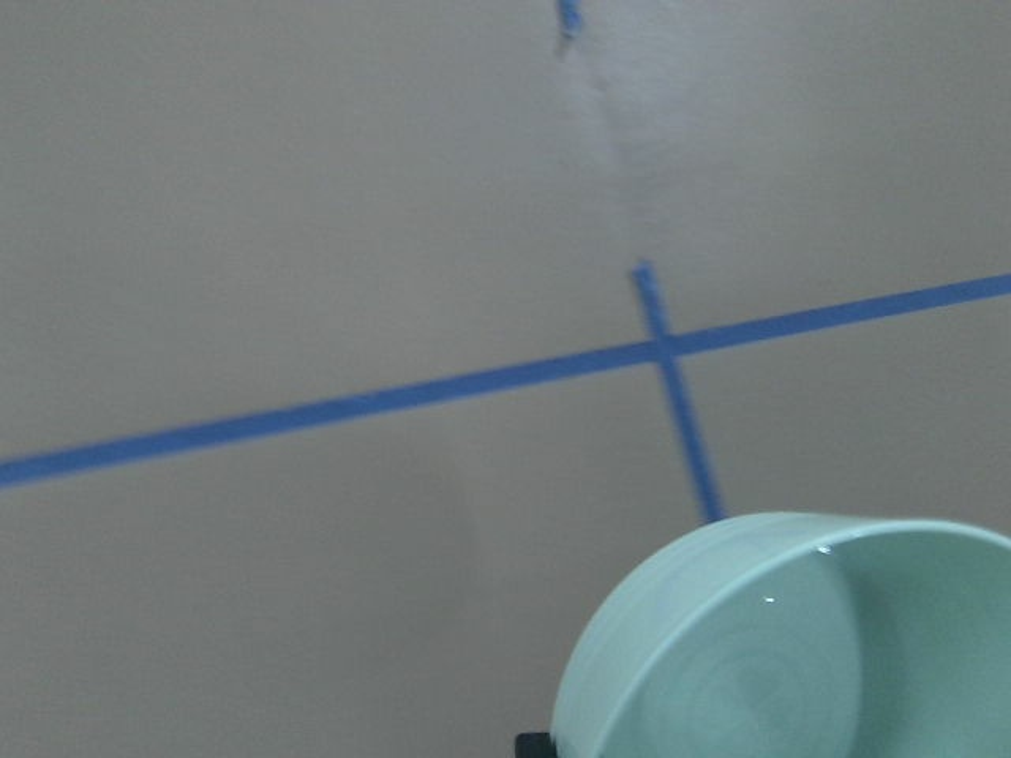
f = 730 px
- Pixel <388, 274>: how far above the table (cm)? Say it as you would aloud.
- zero centimetres
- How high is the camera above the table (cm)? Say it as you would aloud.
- thirty centimetres
